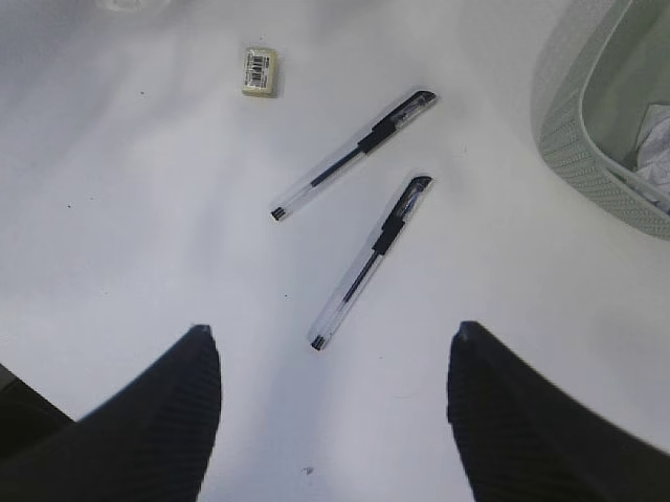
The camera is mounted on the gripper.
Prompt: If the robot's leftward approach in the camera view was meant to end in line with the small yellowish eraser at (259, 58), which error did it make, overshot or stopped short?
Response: stopped short

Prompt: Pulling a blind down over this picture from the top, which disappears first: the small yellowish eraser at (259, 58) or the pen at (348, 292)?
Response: the small yellowish eraser

